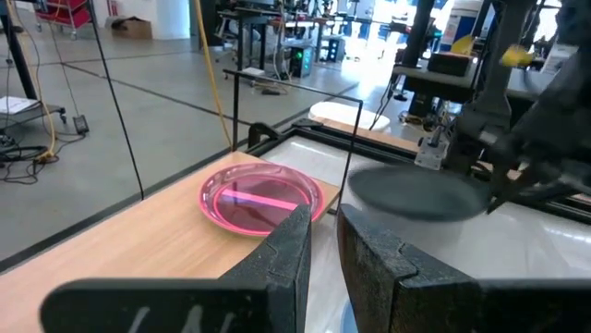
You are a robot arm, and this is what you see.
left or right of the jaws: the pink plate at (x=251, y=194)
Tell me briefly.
My answer: left.
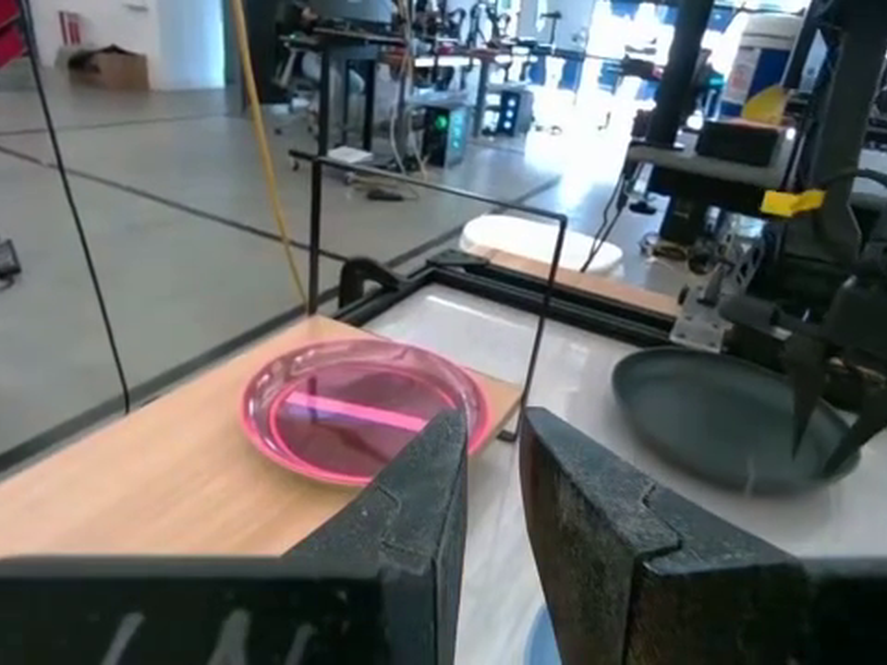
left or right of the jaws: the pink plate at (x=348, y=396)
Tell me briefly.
My answer: left.
